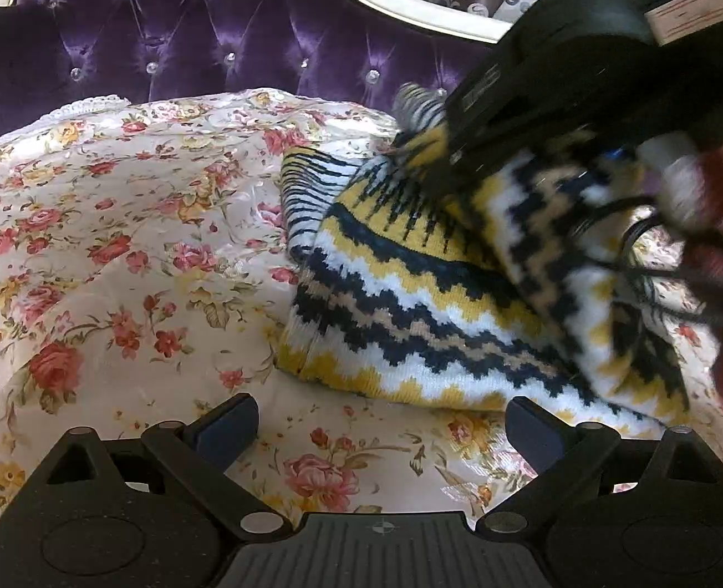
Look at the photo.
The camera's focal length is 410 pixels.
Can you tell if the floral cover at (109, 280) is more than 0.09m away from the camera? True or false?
True.
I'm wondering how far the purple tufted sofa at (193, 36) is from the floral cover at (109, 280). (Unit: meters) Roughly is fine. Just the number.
0.43
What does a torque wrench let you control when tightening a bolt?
It lets you control how much twisting force is applied to the bolt.
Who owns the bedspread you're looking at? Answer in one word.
Unknown
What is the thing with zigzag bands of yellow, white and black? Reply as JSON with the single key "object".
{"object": "knitted garment"}
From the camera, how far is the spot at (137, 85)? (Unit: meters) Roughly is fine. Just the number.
0.43
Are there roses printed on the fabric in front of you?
Yes, the pale fabric is printed with roses.
